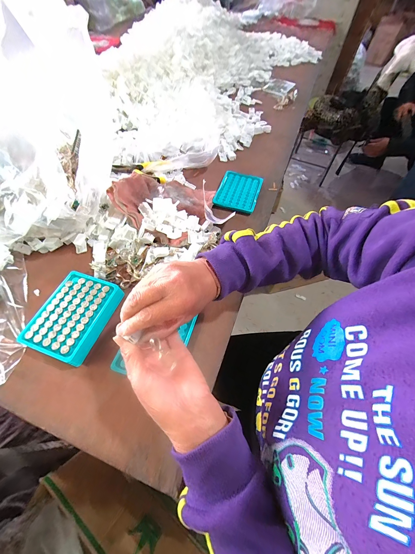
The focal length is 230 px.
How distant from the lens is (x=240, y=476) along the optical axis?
0.212 m

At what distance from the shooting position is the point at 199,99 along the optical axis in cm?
71.3

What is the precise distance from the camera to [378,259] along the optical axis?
0.823ft

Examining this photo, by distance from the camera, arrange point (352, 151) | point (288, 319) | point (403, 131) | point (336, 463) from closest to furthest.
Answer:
point (336, 463) → point (288, 319) → point (403, 131) → point (352, 151)

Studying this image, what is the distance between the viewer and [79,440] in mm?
296

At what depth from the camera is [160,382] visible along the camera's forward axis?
0.758ft

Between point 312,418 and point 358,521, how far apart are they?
0.255 feet

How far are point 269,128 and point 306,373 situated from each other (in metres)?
0.751

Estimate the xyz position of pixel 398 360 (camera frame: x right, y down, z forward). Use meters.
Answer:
(0.147, 0.065, 0.178)

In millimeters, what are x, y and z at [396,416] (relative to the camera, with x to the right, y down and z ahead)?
(131, 97, 159)

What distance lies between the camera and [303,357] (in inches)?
10.65

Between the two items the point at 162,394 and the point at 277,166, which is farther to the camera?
the point at 277,166

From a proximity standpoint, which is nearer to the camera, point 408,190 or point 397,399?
point 397,399

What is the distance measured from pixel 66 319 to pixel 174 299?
226 millimetres

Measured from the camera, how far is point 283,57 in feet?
3.438

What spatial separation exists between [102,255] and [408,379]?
0.462 m

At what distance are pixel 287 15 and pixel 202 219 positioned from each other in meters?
1.727

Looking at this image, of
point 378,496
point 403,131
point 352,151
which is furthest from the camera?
point 352,151

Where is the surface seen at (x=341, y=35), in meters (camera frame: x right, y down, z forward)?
(1.010, -1.813, 1.734)

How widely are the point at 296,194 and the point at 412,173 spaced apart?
61.8 cm

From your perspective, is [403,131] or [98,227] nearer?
[98,227]

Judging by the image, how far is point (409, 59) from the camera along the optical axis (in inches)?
52.19

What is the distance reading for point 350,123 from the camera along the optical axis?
1.406m
